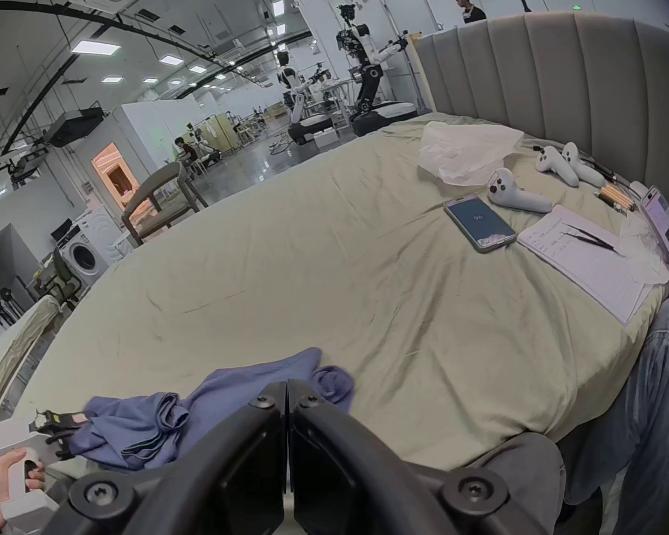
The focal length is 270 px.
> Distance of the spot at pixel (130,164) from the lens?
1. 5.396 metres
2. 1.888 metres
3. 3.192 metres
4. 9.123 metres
1.
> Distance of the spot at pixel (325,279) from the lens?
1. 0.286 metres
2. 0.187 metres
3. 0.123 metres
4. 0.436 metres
4.
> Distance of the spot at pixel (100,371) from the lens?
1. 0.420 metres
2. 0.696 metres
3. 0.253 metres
1.
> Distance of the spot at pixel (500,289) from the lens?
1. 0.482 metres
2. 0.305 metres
2.
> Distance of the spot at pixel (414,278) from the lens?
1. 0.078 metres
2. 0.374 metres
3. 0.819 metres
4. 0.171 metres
2.
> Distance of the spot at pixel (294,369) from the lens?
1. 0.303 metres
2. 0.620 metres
1.
